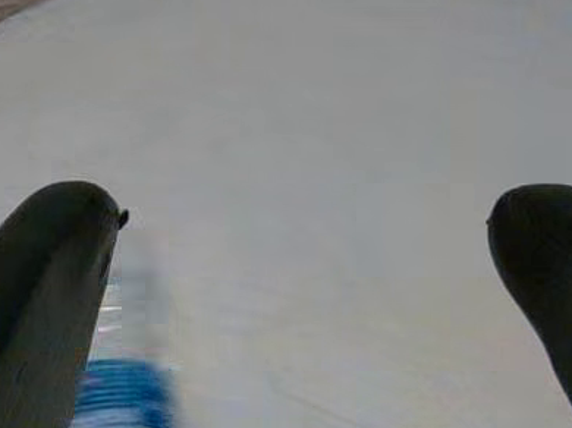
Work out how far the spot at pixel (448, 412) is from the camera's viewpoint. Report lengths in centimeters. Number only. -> 30
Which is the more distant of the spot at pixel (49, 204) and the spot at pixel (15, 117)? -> spot at pixel (15, 117)
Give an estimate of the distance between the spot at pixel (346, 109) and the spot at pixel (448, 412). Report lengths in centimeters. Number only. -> 33
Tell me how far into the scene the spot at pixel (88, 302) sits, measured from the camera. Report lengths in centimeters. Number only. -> 9
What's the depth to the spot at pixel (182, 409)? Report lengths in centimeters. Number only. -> 29
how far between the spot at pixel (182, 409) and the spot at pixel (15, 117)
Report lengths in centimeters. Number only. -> 35
